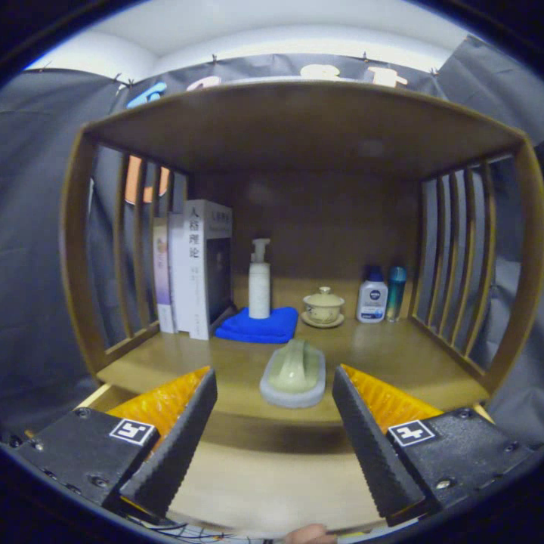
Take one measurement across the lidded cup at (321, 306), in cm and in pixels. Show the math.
Real size ≈ 7.6 cm
Edges: (304, 306), (343, 308)
Size in pixels = √((343 − 304)² + (308 − 306)²) = 39 px
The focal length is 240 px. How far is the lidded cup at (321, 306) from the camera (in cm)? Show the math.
Depth = focal length × real size / size in pixels = 240 × 7.6 / 39 = 46.8 cm
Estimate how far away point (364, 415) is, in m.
0.09
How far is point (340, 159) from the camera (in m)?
0.38
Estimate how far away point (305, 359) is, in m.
0.26
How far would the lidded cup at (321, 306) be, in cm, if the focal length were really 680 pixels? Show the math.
Depth = focal length × real size / size in pixels = 680 × 7.6 / 39 = 132.5 cm
